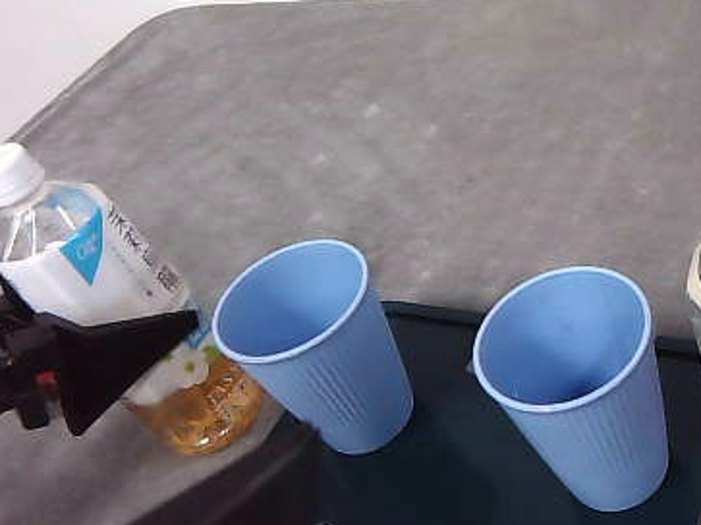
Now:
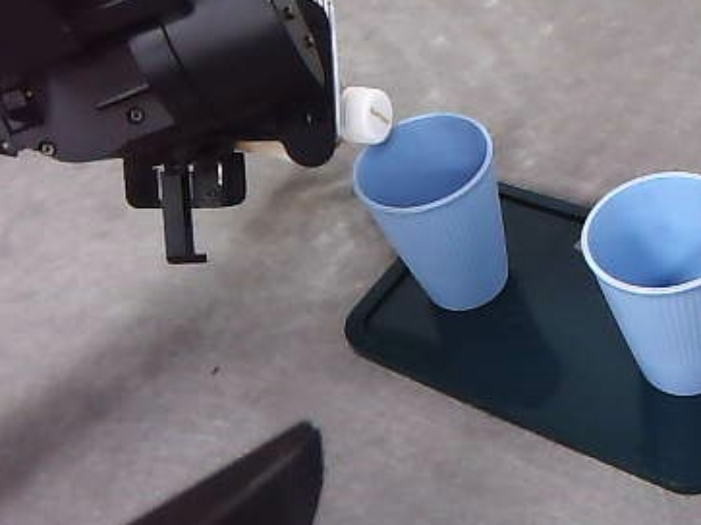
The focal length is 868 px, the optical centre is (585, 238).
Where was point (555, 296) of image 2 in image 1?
[467, 419]
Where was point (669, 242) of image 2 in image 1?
[574, 343]
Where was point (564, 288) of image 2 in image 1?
[476, 408]
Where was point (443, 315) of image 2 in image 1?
[344, 462]
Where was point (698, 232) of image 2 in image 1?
[603, 327]
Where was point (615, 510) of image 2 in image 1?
out of view
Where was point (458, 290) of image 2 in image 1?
[356, 431]
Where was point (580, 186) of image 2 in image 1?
[482, 291]
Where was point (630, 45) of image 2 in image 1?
[518, 134]
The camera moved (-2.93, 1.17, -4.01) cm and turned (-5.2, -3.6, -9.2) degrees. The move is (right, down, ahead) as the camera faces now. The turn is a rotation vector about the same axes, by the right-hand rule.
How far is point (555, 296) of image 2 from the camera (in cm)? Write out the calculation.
Same point in image 1: (467, 419)
Lens distortion: small
Corrected for the turn = (467, 419) rotated by (5.2, 3.6, 9.2) degrees = (503, 321)
Disparity in x = 503 − 555 = -52 px
Pixels from centre = 503 − 585 = -82 px
Depth = (focal length × move right − pixels from centre × move ahead) / disparity = (868 × (-2.93) − (-82) × (-4.01)) / (-52) = (-2543.24 − 328.82) / (-52) = -2872.06 / (-52) = 55.2 cm
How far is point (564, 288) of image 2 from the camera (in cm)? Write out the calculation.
Same point in image 1: (476, 408)
Lens distortion: small
Corrected for the turn = (476, 408) rotated by (5.2, 3.6, 9.2) degrees = (513, 312)
Disparity in x = 513 − 564 = -51 px
Pixels from centre = 513 − 585 = -72 px
Depth = (focal length × move right − pixels from centre × move ahead) / disparity = (868 × (-2.93) − (-72) × (-4.01)) / (-51) = (-2543.24 − 288.72) / (-51) = -2831.96 / (-51) = 55.5 cm
